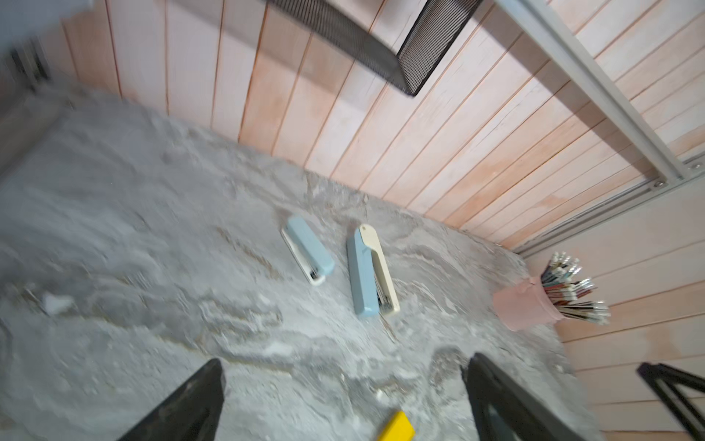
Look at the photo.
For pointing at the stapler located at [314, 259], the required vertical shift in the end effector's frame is down.
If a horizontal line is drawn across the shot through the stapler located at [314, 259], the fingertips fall below it.
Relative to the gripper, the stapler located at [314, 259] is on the left.
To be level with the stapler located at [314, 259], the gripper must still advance 0.234 m.
